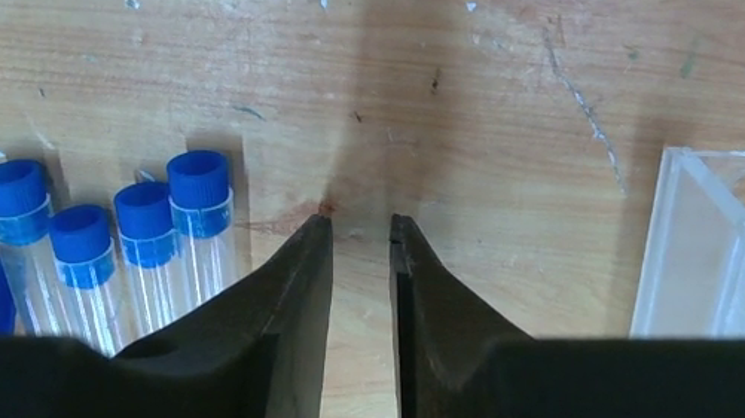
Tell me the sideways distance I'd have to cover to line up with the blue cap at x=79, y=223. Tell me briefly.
6.4 centimeters left, approximately.

